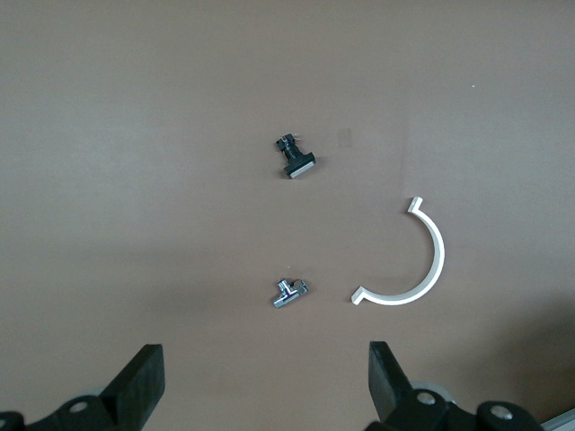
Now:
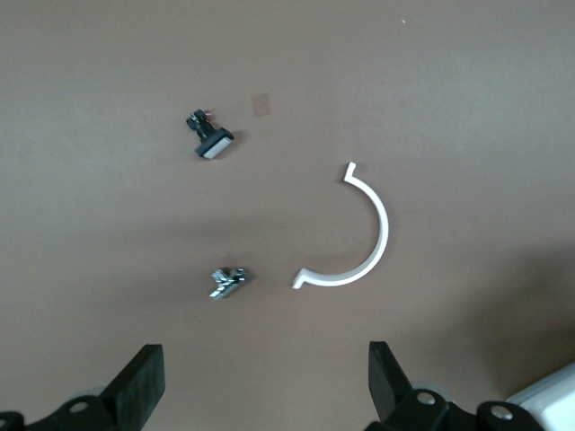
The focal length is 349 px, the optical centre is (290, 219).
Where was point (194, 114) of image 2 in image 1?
[285, 137]
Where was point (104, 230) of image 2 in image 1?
[180, 231]
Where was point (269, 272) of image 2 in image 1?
[330, 287]
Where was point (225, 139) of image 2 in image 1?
[311, 162]
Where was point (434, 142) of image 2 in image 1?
[488, 189]
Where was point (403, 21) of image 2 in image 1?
[473, 86]
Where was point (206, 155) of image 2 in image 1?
[291, 174]
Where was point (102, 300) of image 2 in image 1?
[165, 297]
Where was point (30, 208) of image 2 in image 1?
[112, 202]
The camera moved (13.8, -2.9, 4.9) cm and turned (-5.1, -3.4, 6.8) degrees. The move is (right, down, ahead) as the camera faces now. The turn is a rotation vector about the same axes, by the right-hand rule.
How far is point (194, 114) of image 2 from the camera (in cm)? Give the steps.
Same point in image 1: (285, 137)
Lens distortion: small
Corrected for the turn = (285, 137) rotated by (5.1, 3.4, -6.8) degrees = (294, 103)
Shift in x = 294 - 194 = 100 px
Pixels from centre = 294 - 290 = 4 px
Depth = (focal length * move right - pixels from centre * move ahead) / shift = (349 * 13.8 - 4 * 4.9) / 100 = (4816.2 - 19.6) / 100 = 4796.6 / 100 = 48.0 cm
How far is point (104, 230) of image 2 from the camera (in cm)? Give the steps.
Same point in image 1: (180, 231)
Lens distortion: small
Corrected for the turn = (180, 231) rotated by (5.1, 3.4, -6.8) degrees = (203, 212)
Shift in x = 203 - 104 = 99 px
Pixels from centre = 203 - 290 = -87 px
Depth = (focal length * move right - pixels from centre * move ahead) / shift = (349 * 13.8 - (-87) * 4.9) / 99 = (4816.2 - (-426.3)) / 99 = 5242.5 / 99 = 53.0 cm
